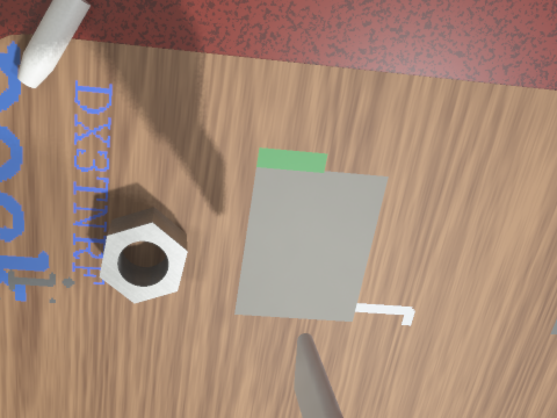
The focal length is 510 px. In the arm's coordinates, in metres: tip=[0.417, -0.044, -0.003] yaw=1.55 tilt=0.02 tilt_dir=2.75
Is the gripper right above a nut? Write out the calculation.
Nut: pixel (134, 274)
Spot straight below the gripper: (112, 276)
Error right in the picture: about 0.009 m
Error up in the picture: about 0.004 m
Picture right, in the arm's axes = (cos(yaw), sin(yaw)) = (cos(1.55), sin(1.55)) = (0.021, 1.000)
Picture up, in the arm's axes = (-sin(yaw), cos(yaw)) = (-1.000, 0.021)
Move = error right * picture right + error up * picture up = 0.009 * (0.021, 1.000) + 0.004 * (-1.000, 0.021) = (-0.004, 0.009) m
New position = tip + move = (0.417, -0.044) + (-0.004, 0.009) = (0.413, -0.035) m
Length of the move = sqrt((-0.004)^2 + 0.009^2) = 0.010 m
Lined up (within 0.02 m)? 0.010 < 0.02, so yes
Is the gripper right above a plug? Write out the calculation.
Plug: pixel (51, 40)
Spot straight below the gripper: (112, 276)
Error right in the picture: about -0.010 m
Error up in the picture: about 0.080 m
Picture right, in the arm's axes = (cos(yaw), sin(yaw)) = (cos(1.55), sin(1.55)) = (0.021, 1.000)
Picture up, in the arm's axes = (-sin(yaw), cos(yaw)) = (-1.000, 0.021)
Move = error right * picture right + error up * picture up = -0.010 * (0.021, 1.000) + 0.080 * (-1.000, 0.021) = (-0.080, -0.008) m
New position = tip + move = (0.417, -0.044) + (-0.080, -0.008) = (0.337, -0.052) m
Length of the move = sqrt((-0.080)^2 + (-0.008)^2) = 0.080 m
Lined up (within 0.02 m)? 0.080 >= 0.02, so no
